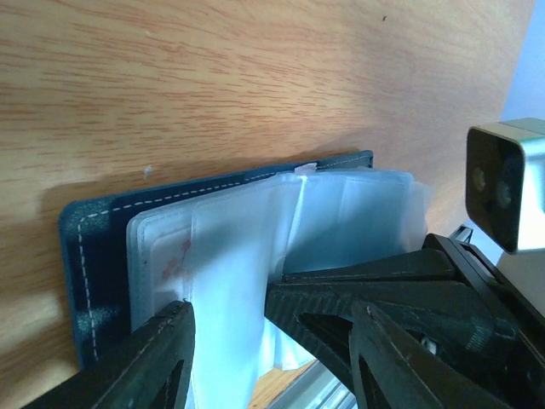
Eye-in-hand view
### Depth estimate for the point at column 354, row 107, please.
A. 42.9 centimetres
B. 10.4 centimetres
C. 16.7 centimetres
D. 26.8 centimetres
C. 16.7 centimetres

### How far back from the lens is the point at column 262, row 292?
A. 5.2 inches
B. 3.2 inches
A. 5.2 inches

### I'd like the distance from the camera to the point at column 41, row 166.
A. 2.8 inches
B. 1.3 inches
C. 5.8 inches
A. 2.8 inches

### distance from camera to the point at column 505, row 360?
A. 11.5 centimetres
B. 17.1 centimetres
A. 11.5 centimetres

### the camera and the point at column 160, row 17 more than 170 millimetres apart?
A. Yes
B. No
B. No

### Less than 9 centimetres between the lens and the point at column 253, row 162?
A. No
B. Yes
A. No

